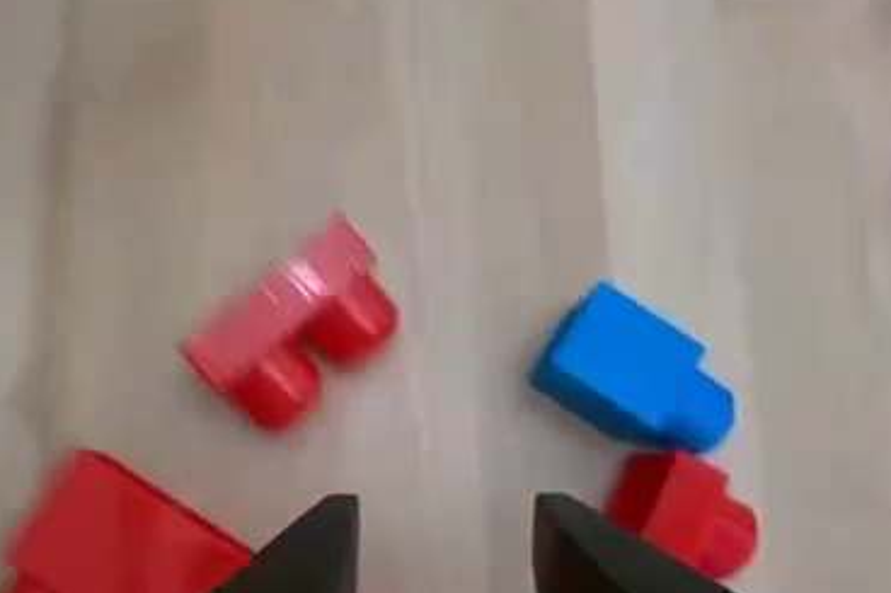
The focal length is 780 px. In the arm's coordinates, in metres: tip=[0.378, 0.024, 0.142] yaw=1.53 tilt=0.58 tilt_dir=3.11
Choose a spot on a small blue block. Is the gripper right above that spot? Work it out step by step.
Small blue block: at (630, 369)
Going straight down, the gripper lands at: (408, 542)
Offset right in the picture: about 0.066 m
Offset up in the picture: about 0.050 m
Picture right, in the arm's axes = (cos(yaw), sin(yaw)) = (cos(1.53), sin(1.53)) = (0.041, 0.999)
Picture up, in the arm's axes = (-sin(yaw), cos(yaw)) = (-0.999, 0.041)
Move = offset right * picture right + offset up * picture up = 0.066 * (0.041, 0.999) + 0.050 * (-0.999, 0.041) = (-0.047, 0.068) m
New position = tip + move = (0.378, 0.024) + (-0.047, 0.068) = (0.331, 0.092) m
Length of the move = sqrt((-0.047)^2 + 0.068^2) = 0.083 m
Lined up (within 0.02 m)? 0.083 >= 0.02, so no
